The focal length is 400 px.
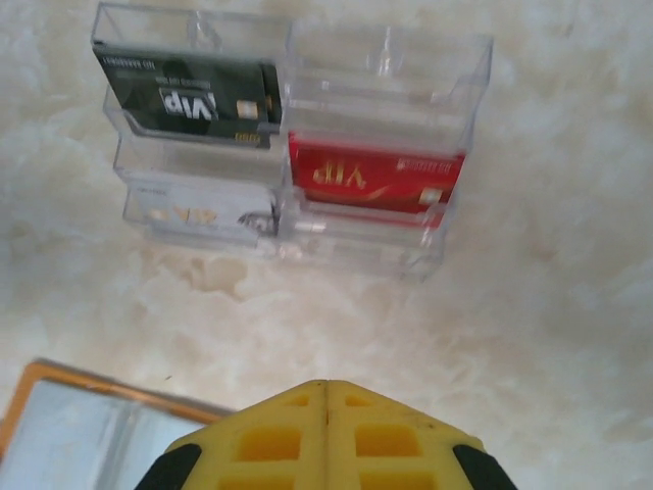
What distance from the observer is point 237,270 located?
0.27 metres

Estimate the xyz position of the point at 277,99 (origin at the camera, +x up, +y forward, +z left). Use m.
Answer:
(0.078, 0.209, 0.026)

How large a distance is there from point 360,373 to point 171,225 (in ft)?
0.50

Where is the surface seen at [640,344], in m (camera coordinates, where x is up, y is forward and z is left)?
(-0.060, 0.251, -0.198)

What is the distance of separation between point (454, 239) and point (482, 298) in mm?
43

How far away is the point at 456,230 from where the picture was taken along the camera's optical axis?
27.1 cm

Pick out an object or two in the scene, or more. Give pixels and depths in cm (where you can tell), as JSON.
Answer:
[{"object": "credit cards", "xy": [306, 163], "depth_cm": 21.7}, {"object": "black card", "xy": [189, 97], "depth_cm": 21.3}, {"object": "red card", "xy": [372, 179], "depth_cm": 21.9}, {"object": "clear tray", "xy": [388, 51]}, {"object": "pale card", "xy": [194, 214], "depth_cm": 24.5}]

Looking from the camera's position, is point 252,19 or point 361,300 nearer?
point 361,300

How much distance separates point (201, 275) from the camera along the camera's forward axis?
270mm

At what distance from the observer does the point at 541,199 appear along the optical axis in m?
0.27

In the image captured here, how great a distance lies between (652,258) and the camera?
0.26 m

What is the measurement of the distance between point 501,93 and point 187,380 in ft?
0.97

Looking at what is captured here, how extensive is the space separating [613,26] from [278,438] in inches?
15.14

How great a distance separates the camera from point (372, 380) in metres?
0.25

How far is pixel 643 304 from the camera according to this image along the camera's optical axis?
25.6cm

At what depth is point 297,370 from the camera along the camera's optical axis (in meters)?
0.25

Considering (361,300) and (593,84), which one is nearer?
(361,300)

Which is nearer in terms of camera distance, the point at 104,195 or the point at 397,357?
the point at 397,357
